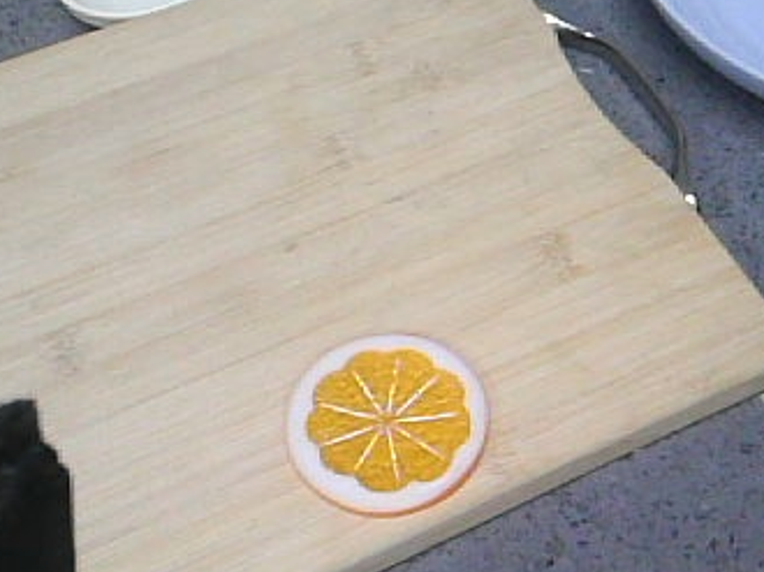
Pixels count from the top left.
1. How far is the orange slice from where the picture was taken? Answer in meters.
0.326 meters
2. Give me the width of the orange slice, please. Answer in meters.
0.058 meters
